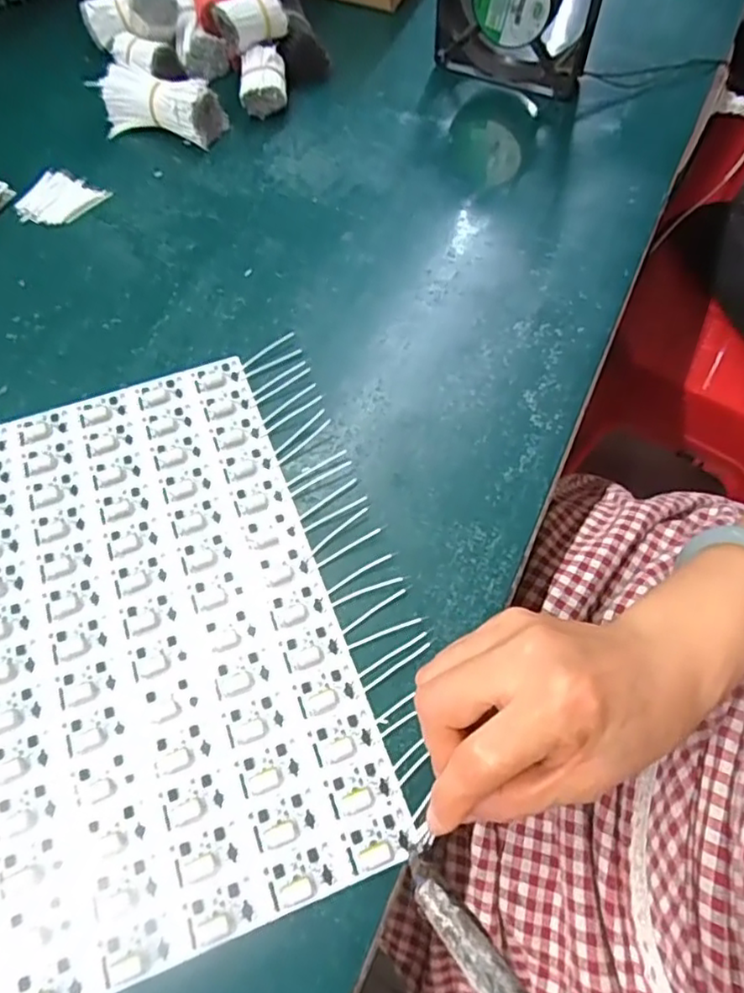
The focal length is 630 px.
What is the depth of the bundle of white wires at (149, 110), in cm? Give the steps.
Opposite edges: (86, 83), (218, 99)
Actual size ~ 10.3 cm
Apparent size = sqrt((218 - 86)**2 + (99 - 83)**2) = 133 px
Depth = focal length * actual size / apparent size = 630 * 10.3 / 133 = 48.8 cm
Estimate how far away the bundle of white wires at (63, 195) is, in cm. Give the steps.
Opposite edges: (14, 207), (111, 194)
Actual size ~ 7.3 cm
Apparent size = sqrt((111 - 14)**2 + (207 - 194)**2) = 98 px
Depth = focal length * actual size / apparent size = 630 * 7.3 / 98 = 46.9 cm
